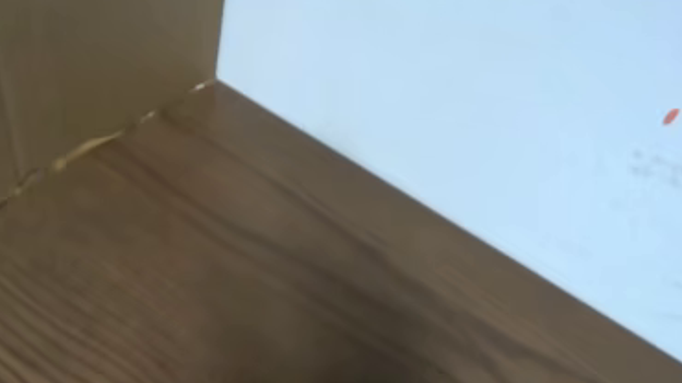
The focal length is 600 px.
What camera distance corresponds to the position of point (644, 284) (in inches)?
18.01

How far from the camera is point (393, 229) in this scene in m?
0.504

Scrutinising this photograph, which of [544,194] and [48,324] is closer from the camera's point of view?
[48,324]

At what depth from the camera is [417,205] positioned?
1.744 feet

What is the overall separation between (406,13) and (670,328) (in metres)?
0.312

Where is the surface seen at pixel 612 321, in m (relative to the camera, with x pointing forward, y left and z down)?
(0.489, -0.219, 0.106)

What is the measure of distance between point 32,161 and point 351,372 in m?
0.281

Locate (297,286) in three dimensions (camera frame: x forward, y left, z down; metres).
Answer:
(0.436, 0.032, 0.070)

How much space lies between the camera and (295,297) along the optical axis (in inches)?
16.87

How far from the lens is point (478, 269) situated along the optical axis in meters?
0.494

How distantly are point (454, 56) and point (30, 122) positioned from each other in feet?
1.020

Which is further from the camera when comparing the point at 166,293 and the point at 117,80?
the point at 117,80

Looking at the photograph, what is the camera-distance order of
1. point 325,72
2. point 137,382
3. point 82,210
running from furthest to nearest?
point 325,72 > point 82,210 > point 137,382

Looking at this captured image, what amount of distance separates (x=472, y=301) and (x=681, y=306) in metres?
0.150

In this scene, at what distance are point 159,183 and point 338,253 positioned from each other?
155 millimetres

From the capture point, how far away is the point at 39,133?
1.410ft

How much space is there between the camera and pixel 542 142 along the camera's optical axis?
449 mm

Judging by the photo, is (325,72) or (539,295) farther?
(325,72)

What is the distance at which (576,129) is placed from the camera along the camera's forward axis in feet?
1.414

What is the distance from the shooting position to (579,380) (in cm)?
43.8

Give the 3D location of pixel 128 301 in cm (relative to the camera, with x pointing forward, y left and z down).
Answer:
(39.2, 14.4, 7.4)

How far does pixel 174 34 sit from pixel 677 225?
41.3 cm

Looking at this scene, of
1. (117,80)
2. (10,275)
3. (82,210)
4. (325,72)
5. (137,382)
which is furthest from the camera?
(325,72)
